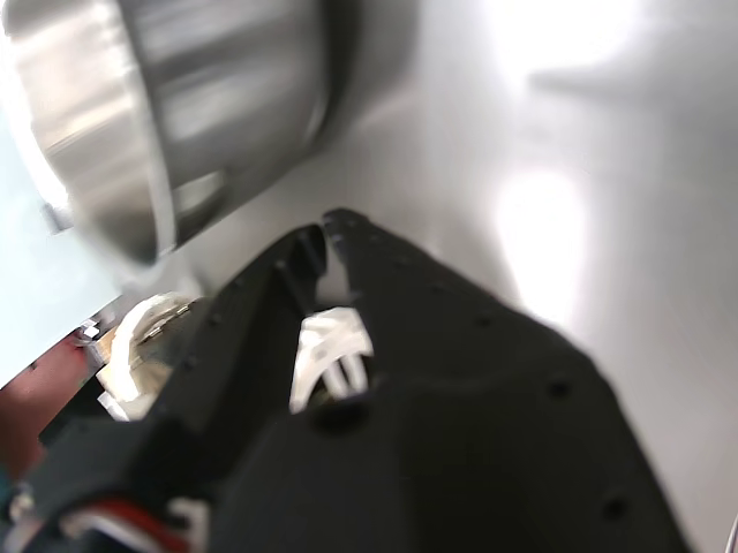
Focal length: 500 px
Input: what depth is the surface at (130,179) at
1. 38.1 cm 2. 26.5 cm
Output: 2. 26.5 cm
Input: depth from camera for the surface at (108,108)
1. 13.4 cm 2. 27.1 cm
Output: 2. 27.1 cm
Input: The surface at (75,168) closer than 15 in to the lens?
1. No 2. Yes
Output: 2. Yes
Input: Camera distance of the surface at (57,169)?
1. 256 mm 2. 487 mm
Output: 1. 256 mm
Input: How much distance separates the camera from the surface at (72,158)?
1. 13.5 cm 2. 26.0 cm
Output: 2. 26.0 cm
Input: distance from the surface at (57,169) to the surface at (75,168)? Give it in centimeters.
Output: 1.4 cm
